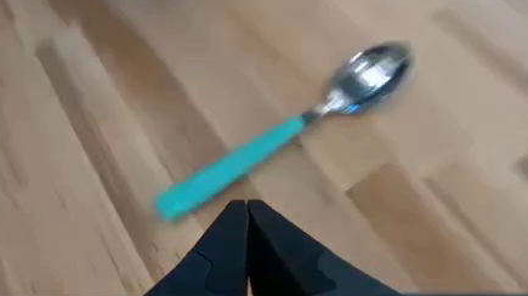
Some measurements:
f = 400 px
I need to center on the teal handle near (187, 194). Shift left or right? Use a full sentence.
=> To center on the teal handle near (187, 194), the arm must translate left.
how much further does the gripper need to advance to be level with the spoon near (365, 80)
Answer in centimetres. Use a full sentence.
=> Measured along the approach axis, the fingertips are short of the spoon near (365, 80) by 17.4 cm.
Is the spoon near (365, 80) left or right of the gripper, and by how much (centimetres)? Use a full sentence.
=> Taken left-right from the claw, the spoon near (365, 80) is located 9.5 cm to the right.
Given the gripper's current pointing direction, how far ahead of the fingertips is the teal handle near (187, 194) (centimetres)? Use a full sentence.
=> Depth-wise, along the approach, the teal handle near (187, 194) lies in front of the fingers by 13.6 cm.
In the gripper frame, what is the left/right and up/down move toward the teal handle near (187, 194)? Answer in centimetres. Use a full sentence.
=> It's 2.7 cm to the left and 6.3 cm down in the gripper's frame.
